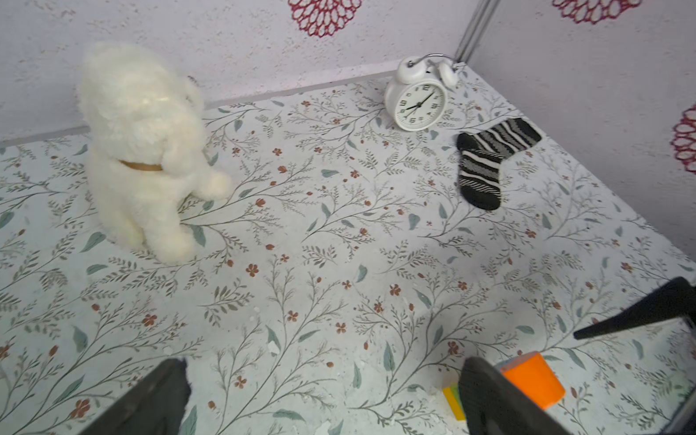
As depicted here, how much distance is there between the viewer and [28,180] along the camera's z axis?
38.4 centimetres

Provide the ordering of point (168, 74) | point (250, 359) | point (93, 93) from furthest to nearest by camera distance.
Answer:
point (250, 359)
point (168, 74)
point (93, 93)

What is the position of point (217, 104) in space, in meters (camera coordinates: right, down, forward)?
(-0.253, -0.204, 0.551)

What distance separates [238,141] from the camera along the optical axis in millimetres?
496

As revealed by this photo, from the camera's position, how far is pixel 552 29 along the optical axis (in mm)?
688

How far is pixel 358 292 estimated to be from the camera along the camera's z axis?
40.0 cm

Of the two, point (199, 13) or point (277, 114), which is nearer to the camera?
point (199, 13)

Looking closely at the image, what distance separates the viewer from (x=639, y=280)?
1.688 feet

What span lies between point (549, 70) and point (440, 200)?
0.485 meters

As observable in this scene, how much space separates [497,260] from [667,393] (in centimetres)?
24.4

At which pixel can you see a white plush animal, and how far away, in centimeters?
(143, 150), 26.4 centimeters

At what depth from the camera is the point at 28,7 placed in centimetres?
33.9

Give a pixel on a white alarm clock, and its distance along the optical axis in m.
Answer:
[419,103], 0.549 m

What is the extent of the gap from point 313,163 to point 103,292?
32.9 cm

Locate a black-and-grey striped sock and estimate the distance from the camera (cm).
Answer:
(485, 159), 59.0 cm

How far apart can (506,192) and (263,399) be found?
50.4cm

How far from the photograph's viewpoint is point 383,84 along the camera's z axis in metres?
0.672

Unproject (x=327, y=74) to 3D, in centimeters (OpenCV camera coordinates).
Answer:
(-4.8, -30.2, 65.4)

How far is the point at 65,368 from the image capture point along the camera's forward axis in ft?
0.957

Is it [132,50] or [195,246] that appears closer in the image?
[132,50]
